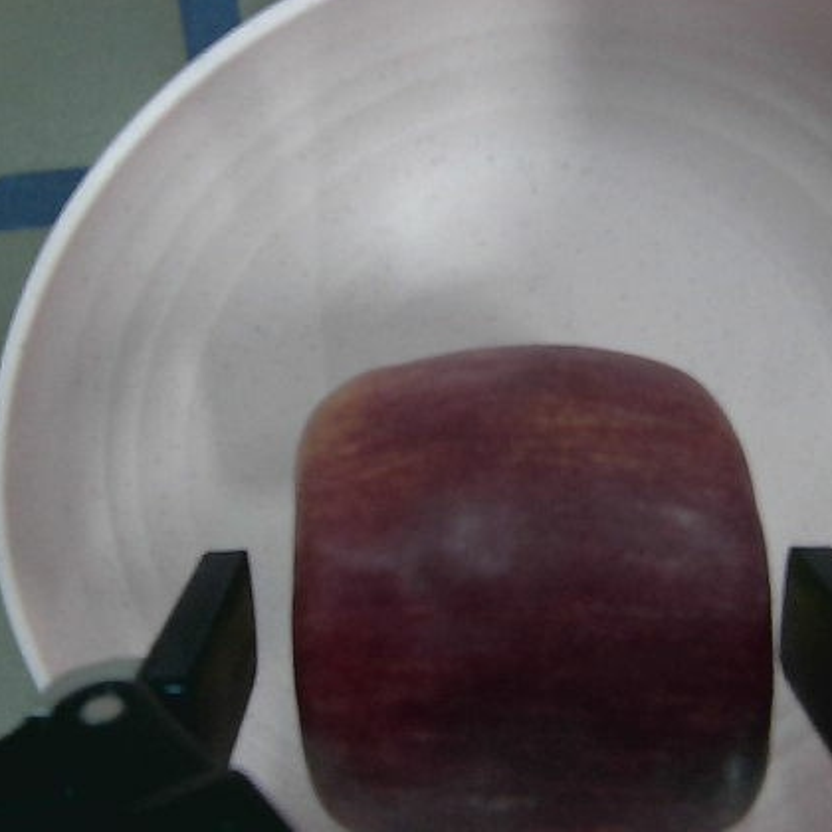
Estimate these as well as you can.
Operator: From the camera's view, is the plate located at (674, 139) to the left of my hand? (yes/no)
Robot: no
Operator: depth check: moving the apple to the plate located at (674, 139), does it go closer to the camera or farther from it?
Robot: farther
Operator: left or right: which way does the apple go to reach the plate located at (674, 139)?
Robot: right
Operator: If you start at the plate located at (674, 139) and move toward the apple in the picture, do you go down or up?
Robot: down
